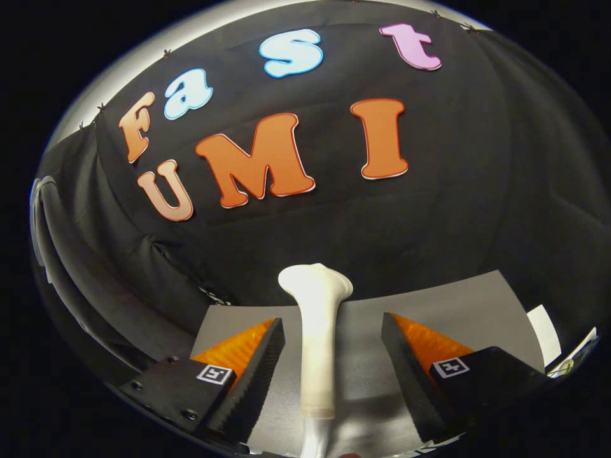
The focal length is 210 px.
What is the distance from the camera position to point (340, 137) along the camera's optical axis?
0.591 meters

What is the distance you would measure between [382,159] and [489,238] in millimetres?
682

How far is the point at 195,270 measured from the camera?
47.26 inches

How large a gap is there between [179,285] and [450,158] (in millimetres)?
1778

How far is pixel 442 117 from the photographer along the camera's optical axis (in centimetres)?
46.9

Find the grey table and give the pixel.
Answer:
(477, 305)

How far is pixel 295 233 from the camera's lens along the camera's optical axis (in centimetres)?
84.2

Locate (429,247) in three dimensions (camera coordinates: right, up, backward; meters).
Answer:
(0.531, -0.090, -0.767)

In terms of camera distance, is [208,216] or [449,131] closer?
[449,131]

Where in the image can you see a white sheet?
(544,331)

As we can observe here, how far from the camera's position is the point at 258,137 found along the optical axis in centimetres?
62.0

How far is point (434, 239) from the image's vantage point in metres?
0.744

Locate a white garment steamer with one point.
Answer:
(319, 338)

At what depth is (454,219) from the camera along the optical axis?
67.5cm

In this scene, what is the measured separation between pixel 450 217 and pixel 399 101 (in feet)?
1.805

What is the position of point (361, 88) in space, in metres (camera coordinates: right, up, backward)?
(0.154, 0.508, -0.475)

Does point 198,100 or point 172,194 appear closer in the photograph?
point 198,100

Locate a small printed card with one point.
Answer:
[573, 355]

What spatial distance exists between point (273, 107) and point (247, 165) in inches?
10.06

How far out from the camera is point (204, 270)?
3.822ft
